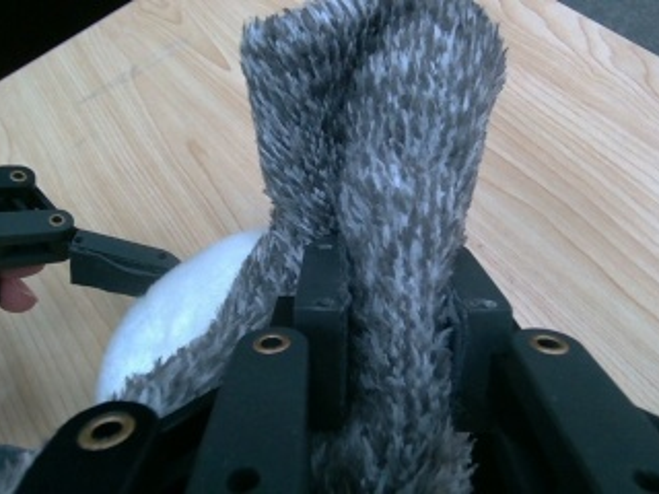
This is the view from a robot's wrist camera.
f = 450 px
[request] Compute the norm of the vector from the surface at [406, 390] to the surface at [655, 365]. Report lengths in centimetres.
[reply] 17.5 centimeters.
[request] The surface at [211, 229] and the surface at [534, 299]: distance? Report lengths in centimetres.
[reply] 17.6 centimeters.
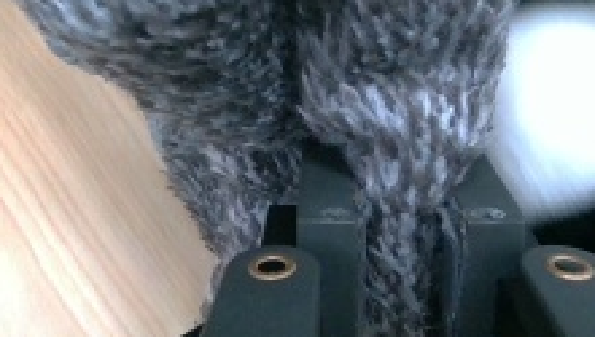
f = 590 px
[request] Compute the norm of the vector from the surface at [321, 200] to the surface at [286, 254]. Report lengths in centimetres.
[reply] 1.0 centimeters.
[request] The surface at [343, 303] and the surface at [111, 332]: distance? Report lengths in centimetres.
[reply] 10.3 centimeters.
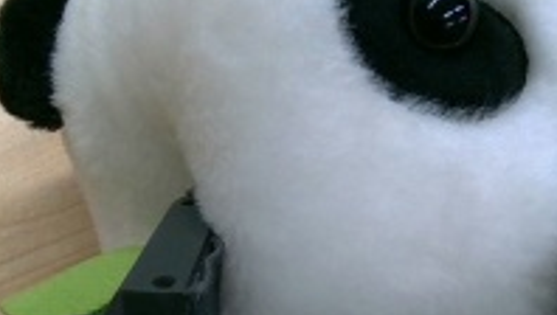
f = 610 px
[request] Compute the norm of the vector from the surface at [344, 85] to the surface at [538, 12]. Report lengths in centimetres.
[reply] 3.0 centimeters.
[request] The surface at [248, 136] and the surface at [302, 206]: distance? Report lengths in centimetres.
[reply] 1.3 centimeters.
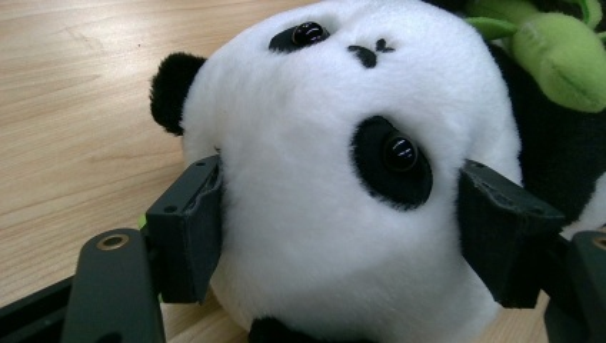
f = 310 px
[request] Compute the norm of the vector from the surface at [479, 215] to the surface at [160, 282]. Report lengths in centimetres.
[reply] 7.8 centimeters.
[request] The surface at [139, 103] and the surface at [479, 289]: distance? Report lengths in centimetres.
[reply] 18.4 centimeters.
